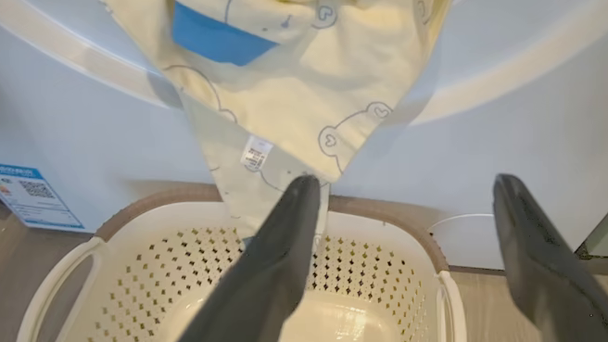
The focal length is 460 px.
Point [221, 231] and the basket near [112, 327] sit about one hundred sixteen millimetres from each other.
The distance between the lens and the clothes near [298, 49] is two hundred eighty-four millimetres.
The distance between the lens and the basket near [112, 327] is four hundred forty-four millimetres.
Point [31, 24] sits three hundred thirty-two millimetres from the camera.
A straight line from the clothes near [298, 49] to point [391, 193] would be one hundred seventy-one millimetres long.
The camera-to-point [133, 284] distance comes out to four hundred sixty-three millimetres.
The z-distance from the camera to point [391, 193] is four hundred one millimetres.
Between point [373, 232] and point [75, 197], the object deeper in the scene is point [75, 197].
